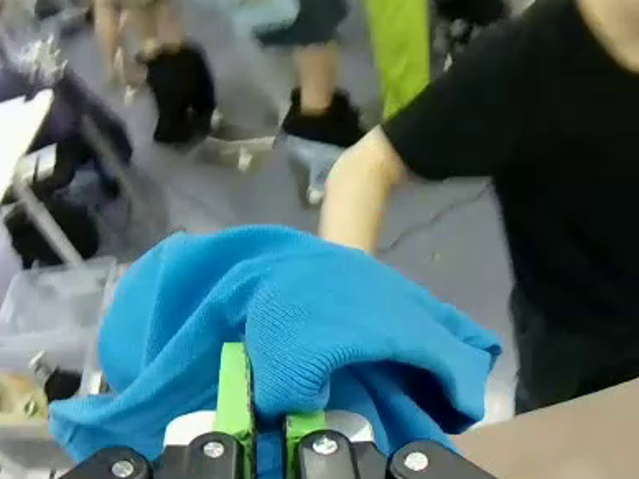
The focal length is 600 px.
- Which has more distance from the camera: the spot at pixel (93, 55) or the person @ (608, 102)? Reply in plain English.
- Of the person @ (608, 102) and the spot at pixel (93, 55), the camera is farther from the spot at pixel (93, 55).
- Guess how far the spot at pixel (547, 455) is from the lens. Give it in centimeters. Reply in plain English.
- In camera coordinates, the spot at pixel (547, 455) has a depth of 78.0 centimeters.
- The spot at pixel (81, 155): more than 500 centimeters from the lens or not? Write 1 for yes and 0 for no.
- 0
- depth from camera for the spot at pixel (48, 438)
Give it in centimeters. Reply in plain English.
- The distance between the lens and the spot at pixel (48, 438) is 195.6 centimeters.
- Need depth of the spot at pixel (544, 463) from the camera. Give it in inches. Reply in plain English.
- The spot at pixel (544, 463) is at a depth of 30.4 inches.
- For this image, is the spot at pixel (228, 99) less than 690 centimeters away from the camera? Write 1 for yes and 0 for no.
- 1
